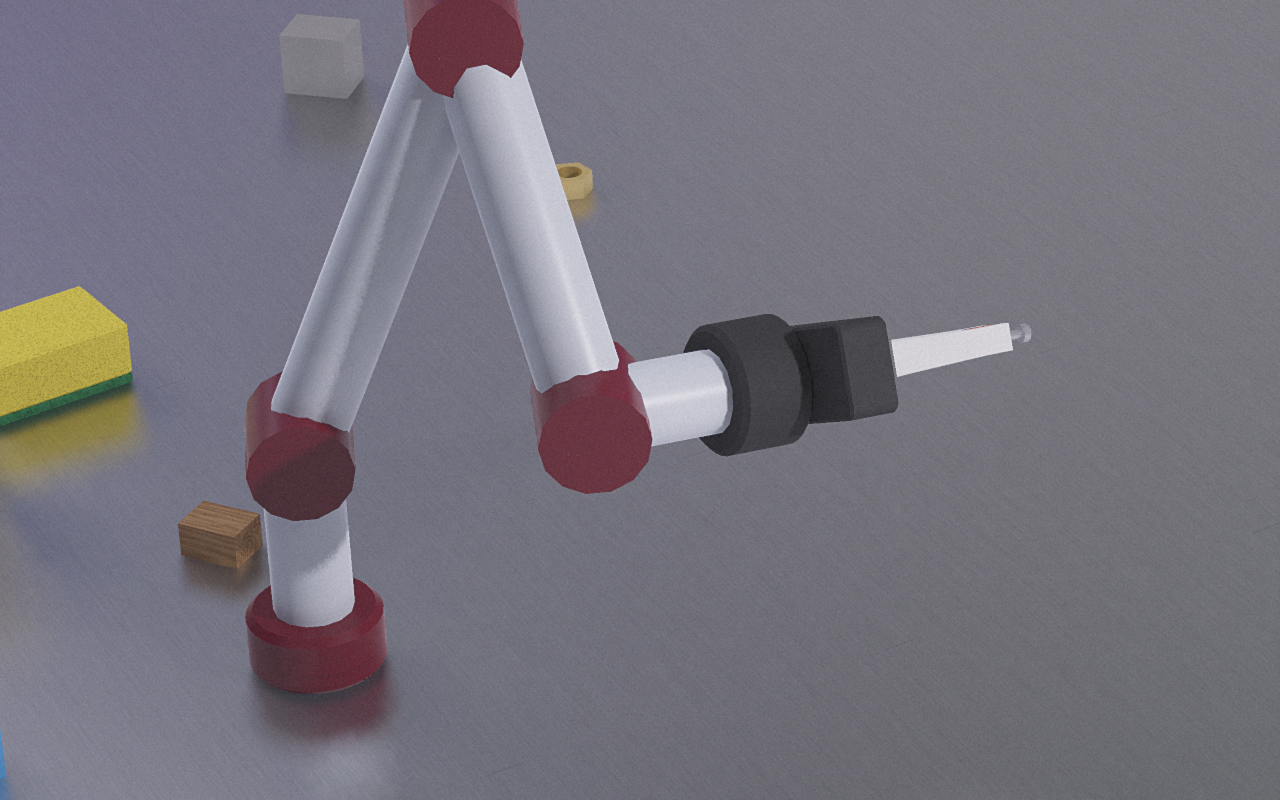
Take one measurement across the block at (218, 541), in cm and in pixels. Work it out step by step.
Actual span ~ 3.3 cm
Edges: (213, 562), (227, 506)
Span in the image = sqrt((227 - 213)**2 + (562 - 506)**2) = 58 px
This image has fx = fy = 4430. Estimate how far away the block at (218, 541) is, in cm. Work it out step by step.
Depth = focal length * actual span / span in the image = 4430 * 3.3 / 58 = 252.1 cm
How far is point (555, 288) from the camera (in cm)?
218.8
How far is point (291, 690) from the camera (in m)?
2.353
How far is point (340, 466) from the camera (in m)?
2.292
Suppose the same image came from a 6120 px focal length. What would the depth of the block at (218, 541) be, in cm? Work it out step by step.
Depth = focal length * actual span / span in the image = 6120 * 3.3 / 58 = 348.2 cm
